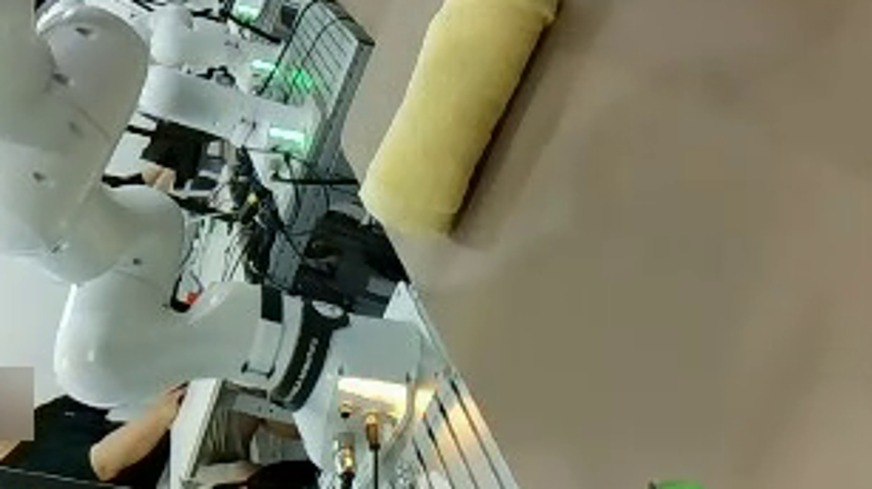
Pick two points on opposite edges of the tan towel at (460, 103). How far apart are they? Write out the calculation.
Actual size ≈ 7.0 cm
Edge pixels: (412, 79), (496, 121)
Size in pixels = √((496 − 412)² + (121 − 79)²) = 94 px
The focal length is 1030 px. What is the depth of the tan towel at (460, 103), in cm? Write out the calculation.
Depth = focal length × actual size / size in pixels = 1030 × 7.0 / 94 = 76.7 cm
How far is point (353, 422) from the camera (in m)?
1.134
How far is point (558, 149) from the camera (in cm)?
67.3
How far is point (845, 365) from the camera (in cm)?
36.7
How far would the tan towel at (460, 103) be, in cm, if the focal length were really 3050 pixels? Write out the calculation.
Depth = focal length × actual size / size in pixels = 3050 × 7.0 / 94 = 227.1 cm
